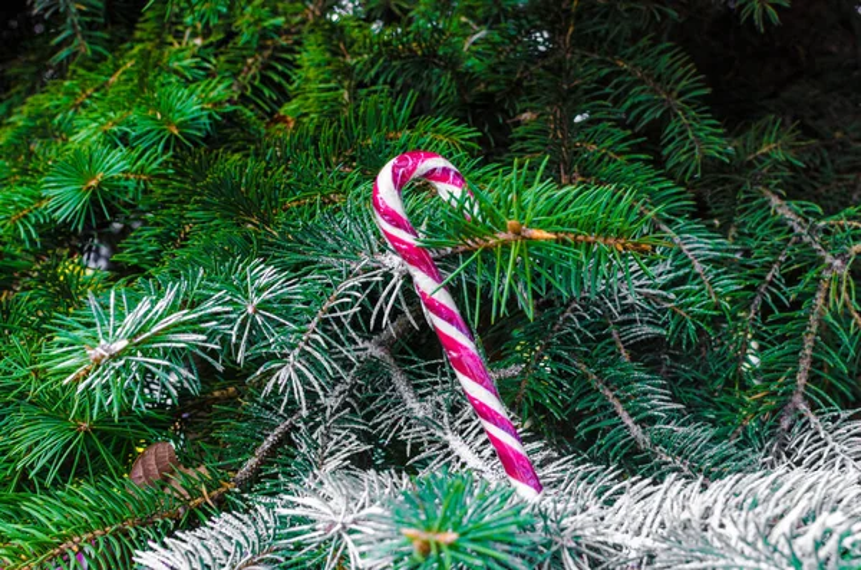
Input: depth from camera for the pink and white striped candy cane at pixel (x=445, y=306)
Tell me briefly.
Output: 46cm from the camera.
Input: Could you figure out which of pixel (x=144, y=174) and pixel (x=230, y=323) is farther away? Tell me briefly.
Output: Pixel (x=144, y=174) is the farther one.
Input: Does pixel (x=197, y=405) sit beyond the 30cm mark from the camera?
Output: yep
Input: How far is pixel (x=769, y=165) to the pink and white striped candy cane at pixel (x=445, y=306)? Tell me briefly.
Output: They're about 28cm apart.
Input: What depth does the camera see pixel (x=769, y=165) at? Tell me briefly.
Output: It's 66cm away.
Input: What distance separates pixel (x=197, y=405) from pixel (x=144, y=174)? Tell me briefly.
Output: Roughly 15cm in a straight line.
